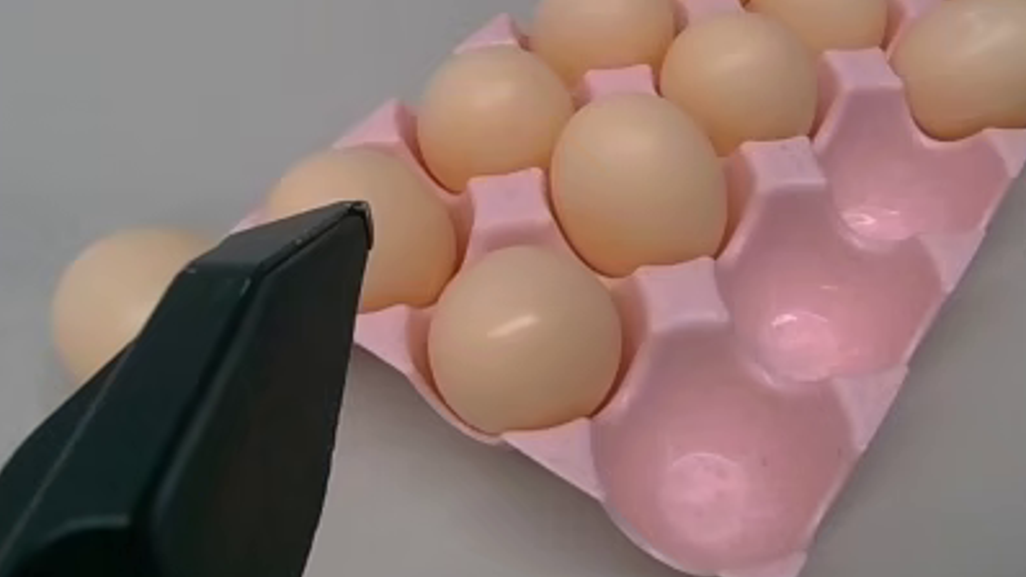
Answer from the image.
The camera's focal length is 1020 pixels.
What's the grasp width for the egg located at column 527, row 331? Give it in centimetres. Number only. 3.7
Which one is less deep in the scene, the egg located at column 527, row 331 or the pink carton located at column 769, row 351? egg
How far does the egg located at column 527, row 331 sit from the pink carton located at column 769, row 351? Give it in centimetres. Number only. 6.8
